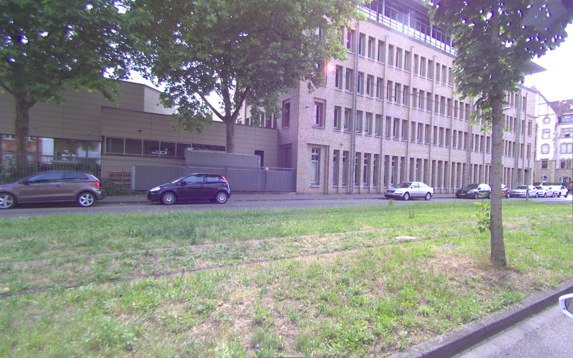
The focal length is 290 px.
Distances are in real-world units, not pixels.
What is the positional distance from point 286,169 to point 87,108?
50.4ft

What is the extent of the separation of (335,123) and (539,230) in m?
18.0

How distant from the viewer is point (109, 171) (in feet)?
61.3

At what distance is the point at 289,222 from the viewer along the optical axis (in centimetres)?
834

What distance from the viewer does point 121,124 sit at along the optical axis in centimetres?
1911

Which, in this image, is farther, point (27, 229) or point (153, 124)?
point (153, 124)

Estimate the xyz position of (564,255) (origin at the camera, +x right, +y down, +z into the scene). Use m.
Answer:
(5.20, 1.35, 5.54)

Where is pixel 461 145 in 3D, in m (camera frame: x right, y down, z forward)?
(20.88, -4.11, 35.51)

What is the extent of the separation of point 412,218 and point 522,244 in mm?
3706

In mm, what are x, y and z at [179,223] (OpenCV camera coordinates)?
(-2496, 928, 6697)

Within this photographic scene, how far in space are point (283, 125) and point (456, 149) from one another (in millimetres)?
22621

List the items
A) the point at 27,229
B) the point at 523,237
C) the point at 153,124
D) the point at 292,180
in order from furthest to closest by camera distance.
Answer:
1. the point at 292,180
2. the point at 153,124
3. the point at 523,237
4. the point at 27,229

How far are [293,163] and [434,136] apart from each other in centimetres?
1844

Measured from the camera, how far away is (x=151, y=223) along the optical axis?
297 inches

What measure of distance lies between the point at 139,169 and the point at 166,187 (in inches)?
190

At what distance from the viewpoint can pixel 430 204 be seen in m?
16.0

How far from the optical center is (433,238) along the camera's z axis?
22.8 feet

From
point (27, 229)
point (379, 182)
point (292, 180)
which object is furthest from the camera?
point (379, 182)

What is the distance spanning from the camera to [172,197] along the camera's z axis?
13717 millimetres

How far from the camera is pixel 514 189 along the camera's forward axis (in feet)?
111

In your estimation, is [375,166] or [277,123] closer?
[277,123]

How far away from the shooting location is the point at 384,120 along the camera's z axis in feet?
93.1

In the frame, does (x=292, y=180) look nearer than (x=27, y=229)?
No
